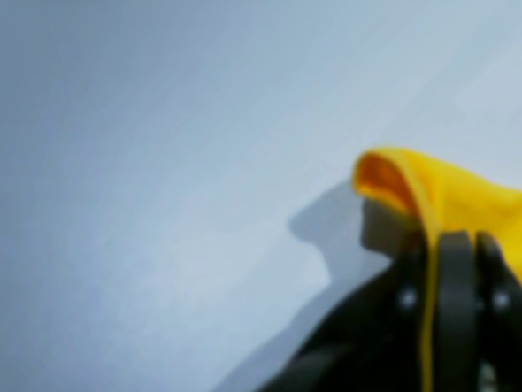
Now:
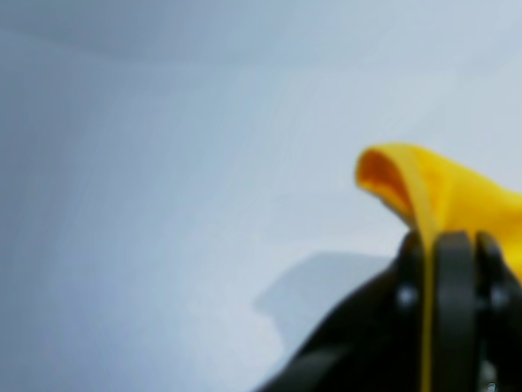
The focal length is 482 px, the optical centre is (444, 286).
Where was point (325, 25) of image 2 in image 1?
out of view
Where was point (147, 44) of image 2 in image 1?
out of view
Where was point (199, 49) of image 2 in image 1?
out of view
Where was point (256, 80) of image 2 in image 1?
out of view
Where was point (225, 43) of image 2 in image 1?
out of view
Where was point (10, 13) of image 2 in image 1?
out of view
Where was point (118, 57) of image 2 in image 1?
out of view
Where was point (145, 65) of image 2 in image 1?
out of view
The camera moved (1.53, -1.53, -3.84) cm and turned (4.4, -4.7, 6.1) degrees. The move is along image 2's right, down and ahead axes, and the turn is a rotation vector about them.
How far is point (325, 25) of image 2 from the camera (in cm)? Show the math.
Match in image 1: out of view, so can't triangulate
Estimated depth ≈ 19.6 cm
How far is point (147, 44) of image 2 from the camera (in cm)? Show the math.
Match in image 1: out of view, so can't triangulate
Estimated depth ≈ 18.2 cm
